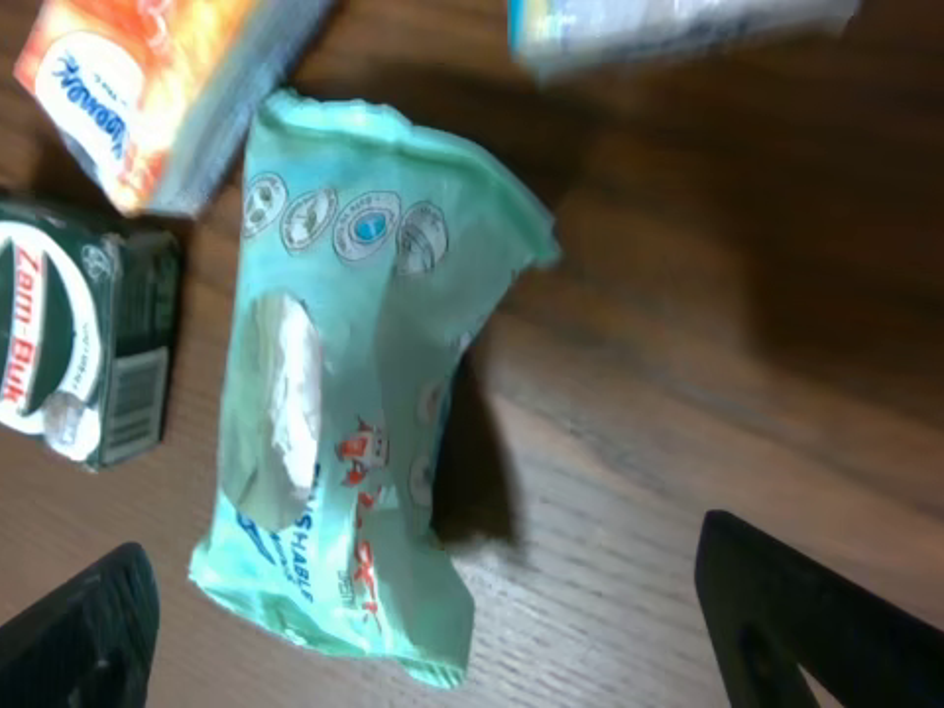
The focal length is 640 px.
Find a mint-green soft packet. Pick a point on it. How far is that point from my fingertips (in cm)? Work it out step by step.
Where the fingertips would meet: at (405, 585), depth ≈ 9.5 cm
Mint-green soft packet: at (398, 229), depth ≈ 11.0 cm
Ahead = object depth − fingertip depth = 11.0 − 9.5 = 1.5 cm
Right of the fingertips ≈ -0.1 cm
Down from the fingertips ≈ -5.6 cm
Straight-line distance = √(ahead² + right² + down²) = √(1.5² + (-0.1)² + (-5.6)²) = 5.8 cm
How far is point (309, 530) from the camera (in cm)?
11.6
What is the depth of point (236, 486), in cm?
12.5
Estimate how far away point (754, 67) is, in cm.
11.5
